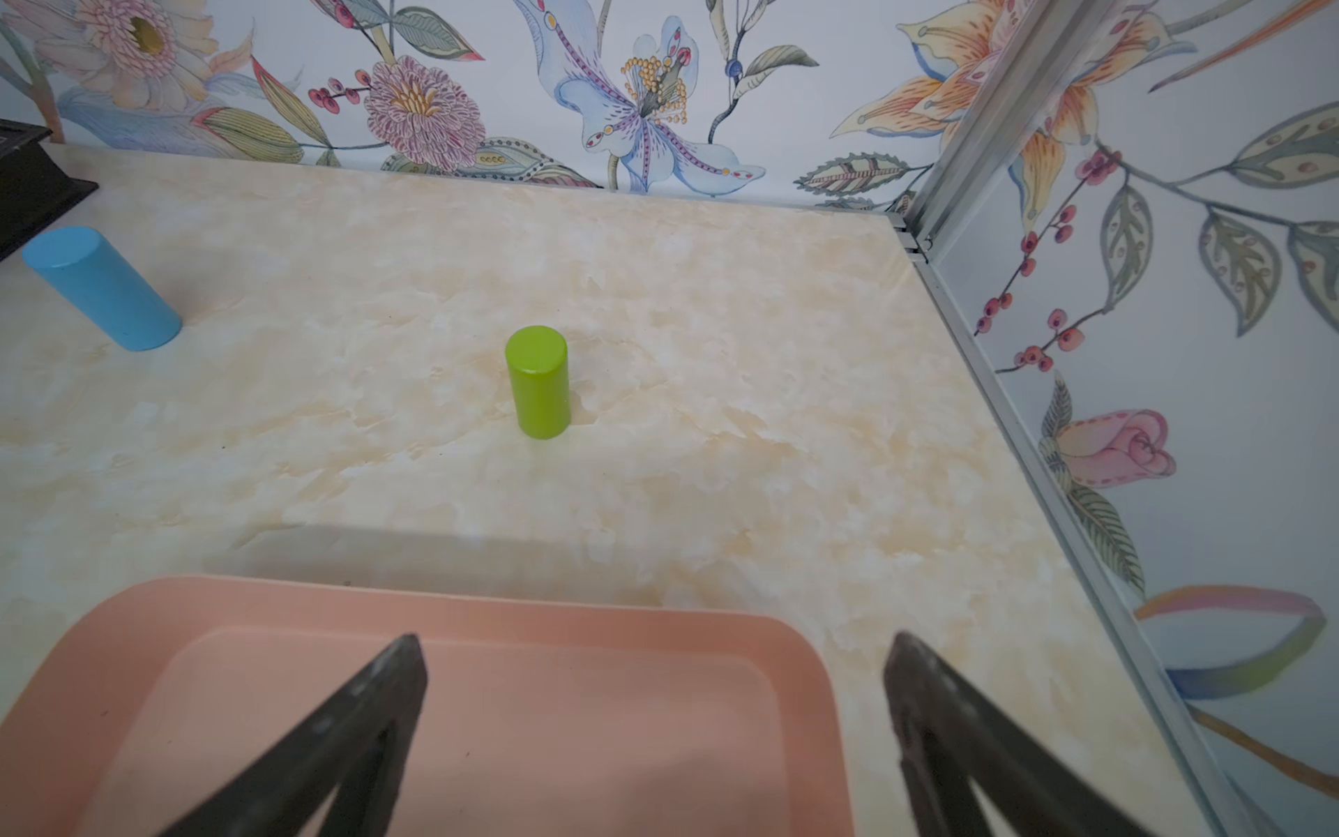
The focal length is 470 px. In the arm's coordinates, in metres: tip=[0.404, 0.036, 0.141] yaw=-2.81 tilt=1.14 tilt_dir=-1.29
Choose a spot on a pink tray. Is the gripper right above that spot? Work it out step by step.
Pink tray: at (639, 722)
Going straight down, the gripper lands at: (619, 733)
Gap right in the image ≈ 0.008 m
Gap up in the image ≈ 0.004 m
Image right, in the arm's axes = (cos(yaw), sin(yaw)) = (cos(-2.81), sin(-2.81)) = (-0.946, -0.326)
Image up, in the arm's axes = (-sin(yaw), cos(yaw)) = (0.326, -0.946)
Move = gap right × image right + gap up × image up = 0.008 × (-0.946, -0.326) + 0.004 × (0.326, -0.946) = (-0.006, -0.006) m
Goal = tip + move = (0.404, 0.036) + (-0.006, -0.006) = (0.398, 0.030) m
Length of the move = √((-0.006)² + (-0.006)²) = 0.008 m
Lined up (within 0.02 m)? 0.008 < 0.02, so yes
